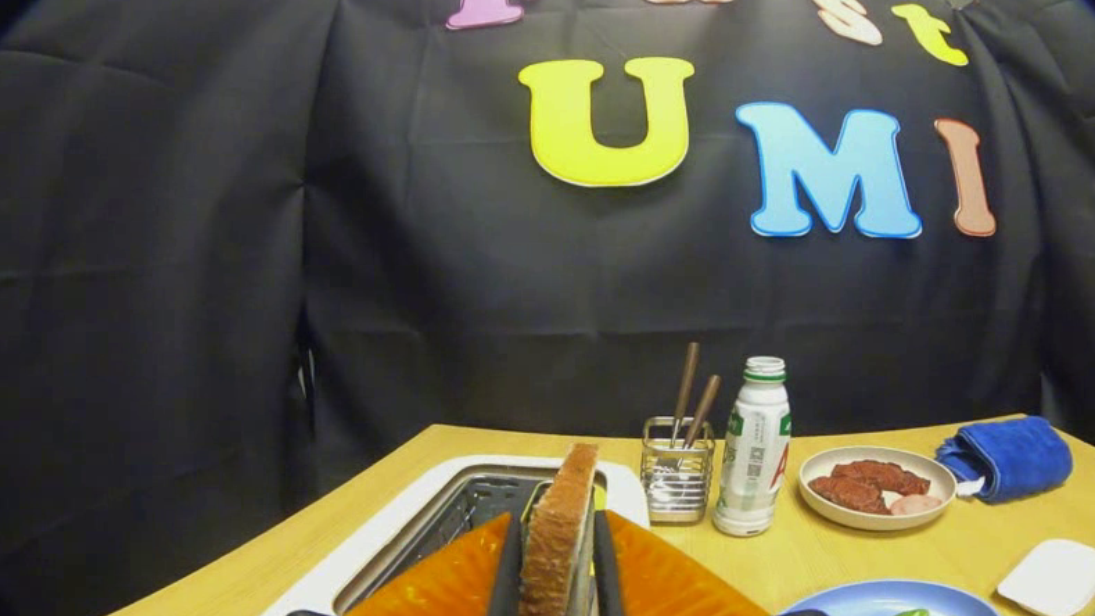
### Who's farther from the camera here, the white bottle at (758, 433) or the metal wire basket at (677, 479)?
the metal wire basket

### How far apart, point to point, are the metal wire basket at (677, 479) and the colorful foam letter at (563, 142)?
0.661 metres

